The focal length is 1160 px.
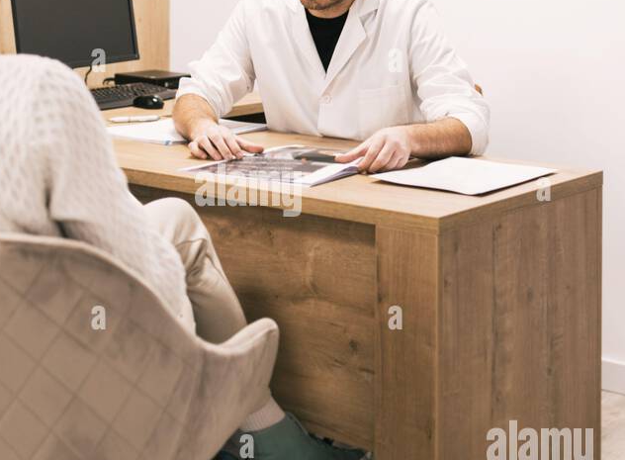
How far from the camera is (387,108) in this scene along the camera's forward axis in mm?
2807

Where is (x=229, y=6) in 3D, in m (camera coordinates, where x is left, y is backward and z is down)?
(0.29, -4.12, -0.80)

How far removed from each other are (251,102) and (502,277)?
1.65 m

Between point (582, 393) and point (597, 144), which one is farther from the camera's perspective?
point (597, 144)

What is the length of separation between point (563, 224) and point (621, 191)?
1.25 metres

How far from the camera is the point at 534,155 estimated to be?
3475 millimetres

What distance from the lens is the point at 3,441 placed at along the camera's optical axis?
51.5 inches

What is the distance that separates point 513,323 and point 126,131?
3.54 ft

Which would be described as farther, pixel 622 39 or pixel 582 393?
pixel 622 39

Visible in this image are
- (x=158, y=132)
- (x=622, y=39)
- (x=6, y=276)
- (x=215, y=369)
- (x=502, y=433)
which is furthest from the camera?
(x=622, y=39)

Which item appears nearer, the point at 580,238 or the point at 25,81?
the point at 25,81

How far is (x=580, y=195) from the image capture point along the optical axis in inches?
86.8

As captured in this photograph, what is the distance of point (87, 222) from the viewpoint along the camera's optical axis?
4.41 feet

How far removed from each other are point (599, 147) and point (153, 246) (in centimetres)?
218

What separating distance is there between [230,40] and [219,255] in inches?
35.9

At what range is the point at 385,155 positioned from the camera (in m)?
2.19

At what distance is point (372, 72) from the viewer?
281 cm

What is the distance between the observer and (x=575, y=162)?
11.2 feet

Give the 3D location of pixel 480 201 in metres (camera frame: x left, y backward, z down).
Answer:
(-0.28, -1.95, -0.05)

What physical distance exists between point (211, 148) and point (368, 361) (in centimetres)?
60

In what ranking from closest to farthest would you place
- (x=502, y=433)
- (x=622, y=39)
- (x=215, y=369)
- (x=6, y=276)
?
(x=6, y=276) < (x=215, y=369) < (x=502, y=433) < (x=622, y=39)

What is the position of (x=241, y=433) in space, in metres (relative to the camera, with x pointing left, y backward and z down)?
(0.13, -2.19, 0.39)

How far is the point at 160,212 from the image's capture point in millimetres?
1821
